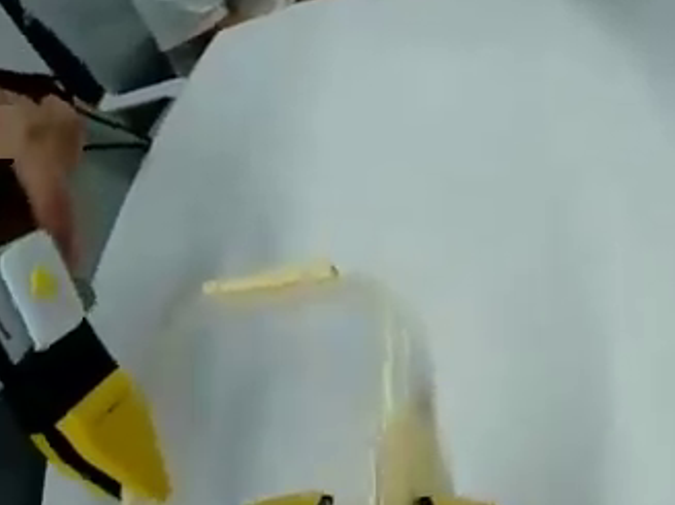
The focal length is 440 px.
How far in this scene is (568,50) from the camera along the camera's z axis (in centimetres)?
31.2

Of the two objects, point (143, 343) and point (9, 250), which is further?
point (143, 343)

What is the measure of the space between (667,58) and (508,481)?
37.0 centimetres

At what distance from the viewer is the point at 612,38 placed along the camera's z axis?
12.19 inches

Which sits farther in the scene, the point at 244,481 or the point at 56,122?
the point at 244,481

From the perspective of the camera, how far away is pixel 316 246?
0.890ft

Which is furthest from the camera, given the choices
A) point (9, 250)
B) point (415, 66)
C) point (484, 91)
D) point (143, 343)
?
point (415, 66)

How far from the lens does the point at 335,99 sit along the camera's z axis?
35.8 cm

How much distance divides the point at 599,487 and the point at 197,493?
0.205m

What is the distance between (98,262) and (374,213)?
10.05 inches

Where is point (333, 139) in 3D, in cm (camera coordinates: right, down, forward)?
(-0.4, -8.7, 32.6)

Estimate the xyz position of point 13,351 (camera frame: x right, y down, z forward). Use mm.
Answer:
(-98, 26, 103)

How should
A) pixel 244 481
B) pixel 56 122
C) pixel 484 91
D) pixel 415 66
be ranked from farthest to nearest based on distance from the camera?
pixel 415 66 > pixel 484 91 > pixel 244 481 > pixel 56 122

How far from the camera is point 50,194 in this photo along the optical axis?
122 mm

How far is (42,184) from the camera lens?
120 mm

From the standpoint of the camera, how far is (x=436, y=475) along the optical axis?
174 mm

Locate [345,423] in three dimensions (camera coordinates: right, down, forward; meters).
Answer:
(0.004, 0.083, 0.202)

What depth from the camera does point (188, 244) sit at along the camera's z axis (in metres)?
0.317

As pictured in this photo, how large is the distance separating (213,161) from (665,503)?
395 mm

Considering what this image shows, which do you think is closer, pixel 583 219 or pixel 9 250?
pixel 9 250

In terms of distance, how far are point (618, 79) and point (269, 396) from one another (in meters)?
0.343

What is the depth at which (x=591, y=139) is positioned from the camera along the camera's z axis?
0.251 meters

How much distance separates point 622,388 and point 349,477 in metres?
0.137
